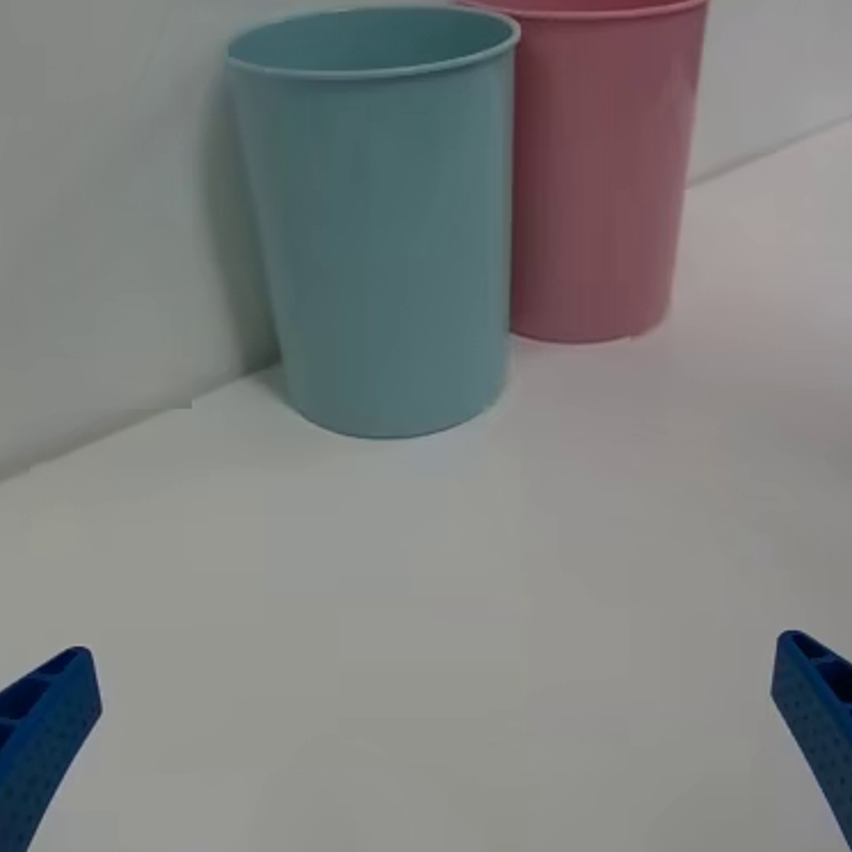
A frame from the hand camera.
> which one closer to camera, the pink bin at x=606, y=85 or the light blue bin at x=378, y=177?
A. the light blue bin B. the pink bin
A. the light blue bin
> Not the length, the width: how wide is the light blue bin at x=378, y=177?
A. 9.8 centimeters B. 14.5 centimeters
B. 14.5 centimeters
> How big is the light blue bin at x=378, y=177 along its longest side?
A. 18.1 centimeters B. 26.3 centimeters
B. 26.3 centimeters
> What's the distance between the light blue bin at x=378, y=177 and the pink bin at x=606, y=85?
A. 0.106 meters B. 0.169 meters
B. 0.169 meters
